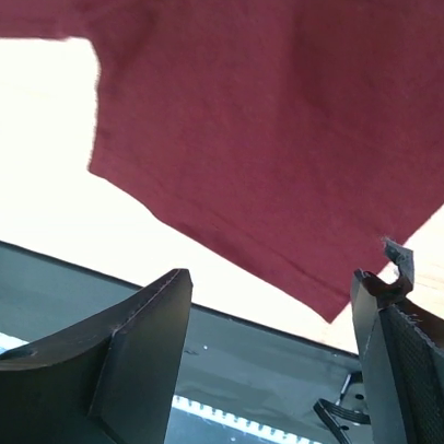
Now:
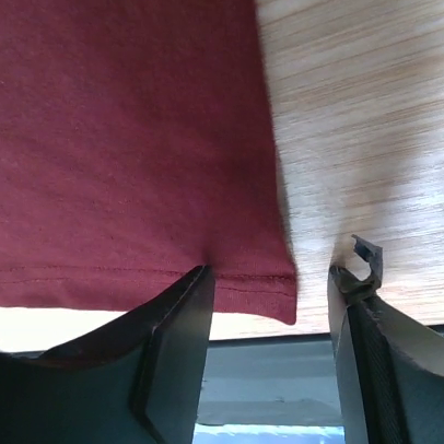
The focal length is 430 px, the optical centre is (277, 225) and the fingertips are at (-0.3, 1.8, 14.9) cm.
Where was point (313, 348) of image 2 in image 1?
[310, 351]
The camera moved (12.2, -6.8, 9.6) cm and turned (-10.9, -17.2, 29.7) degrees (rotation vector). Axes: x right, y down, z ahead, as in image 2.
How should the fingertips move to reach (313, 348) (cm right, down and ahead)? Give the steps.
Match in image 1: (310, 351)
Lens distortion: small
Without the rotation = (310, 351) rotated by (10.9, 17.2, -29.7) degrees = (481, 207)
Parallax in x = 481 - 313 = 168 px
Pixels from centre = 481 - 277 = 204 px
Depth = (focal length * move right - pixels from centre * move ahead) / parallax = (430 * 12.2 - 204 * 9.6) / 168 = (5246 - 1958.4) / 168 = 3287.6 / 168 = 19.6 cm
Right of the camera = (x - centre x) * depth / focal length = (313 - 277) * 19.6 / 430 = 1.6 cm
Down from the camera = (y - centre y) * depth / focal length = (348 - 225) * 19.6 / 430 = 5.6 cm
From the fingertips = (right, down, depth) - fingertips = (1.6, 5.6, 19.6) - (-0.3, 1.8, 14.9) = (1.9, 3.8, 4.7) cm
Is that point where the fingertips would close? no
